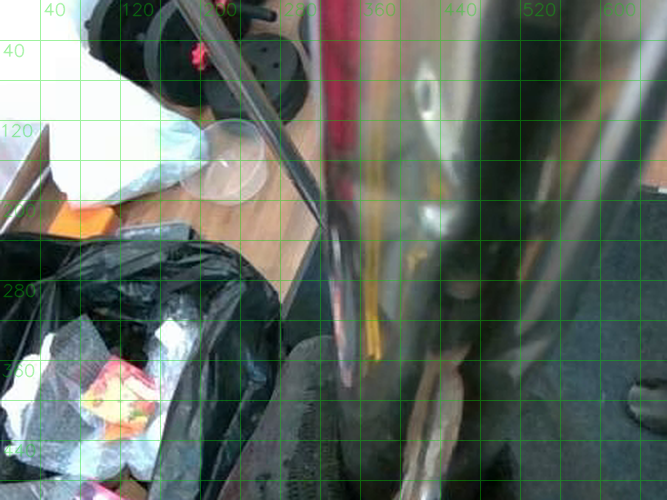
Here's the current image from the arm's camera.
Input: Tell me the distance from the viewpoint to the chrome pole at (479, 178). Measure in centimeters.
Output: 5.0
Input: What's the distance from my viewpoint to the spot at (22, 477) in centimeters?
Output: 75.9
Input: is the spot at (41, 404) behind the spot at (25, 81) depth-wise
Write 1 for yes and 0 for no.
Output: 0
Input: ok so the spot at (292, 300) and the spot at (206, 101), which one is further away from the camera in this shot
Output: spot at (206, 101)
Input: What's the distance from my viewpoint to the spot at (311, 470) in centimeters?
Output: 6.5
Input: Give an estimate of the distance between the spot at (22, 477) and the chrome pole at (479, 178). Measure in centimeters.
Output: 85.2
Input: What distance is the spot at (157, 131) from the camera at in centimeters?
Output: 106.4
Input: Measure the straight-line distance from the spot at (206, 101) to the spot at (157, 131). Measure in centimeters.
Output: 12.6
